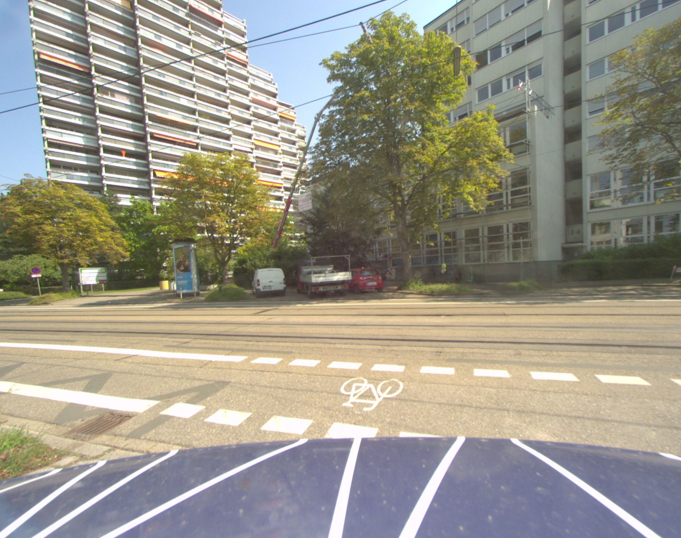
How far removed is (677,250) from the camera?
16.1 m

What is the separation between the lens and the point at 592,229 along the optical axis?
2478 cm

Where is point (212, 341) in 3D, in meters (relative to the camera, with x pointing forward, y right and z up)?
(7.60, -3.11, -1.80)

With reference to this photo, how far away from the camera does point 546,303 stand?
9497mm

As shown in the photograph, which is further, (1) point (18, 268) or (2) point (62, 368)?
(1) point (18, 268)

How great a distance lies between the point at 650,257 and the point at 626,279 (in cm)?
207

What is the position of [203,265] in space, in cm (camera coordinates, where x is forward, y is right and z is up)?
(2883, -1240, 21)

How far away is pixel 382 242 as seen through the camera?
105 ft

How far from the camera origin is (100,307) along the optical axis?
65.7 ft

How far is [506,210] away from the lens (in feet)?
70.9

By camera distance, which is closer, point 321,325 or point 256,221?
point 321,325

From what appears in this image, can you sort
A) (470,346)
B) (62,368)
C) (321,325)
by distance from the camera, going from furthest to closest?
(321,325) → (62,368) → (470,346)

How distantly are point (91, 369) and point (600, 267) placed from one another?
22779mm

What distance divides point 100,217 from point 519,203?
36.3m

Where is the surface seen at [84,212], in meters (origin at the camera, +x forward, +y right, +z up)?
(31.84, -24.95, 5.45)

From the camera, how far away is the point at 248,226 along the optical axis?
73.7ft

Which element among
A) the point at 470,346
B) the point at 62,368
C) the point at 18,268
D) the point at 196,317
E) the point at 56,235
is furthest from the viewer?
the point at 18,268

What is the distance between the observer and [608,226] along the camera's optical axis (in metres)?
26.6

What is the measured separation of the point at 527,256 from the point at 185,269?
24.3m

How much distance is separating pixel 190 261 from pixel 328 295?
35.9ft

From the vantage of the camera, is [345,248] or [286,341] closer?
[286,341]

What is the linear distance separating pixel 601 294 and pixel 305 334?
11.6m

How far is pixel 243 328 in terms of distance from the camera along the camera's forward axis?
9050 mm
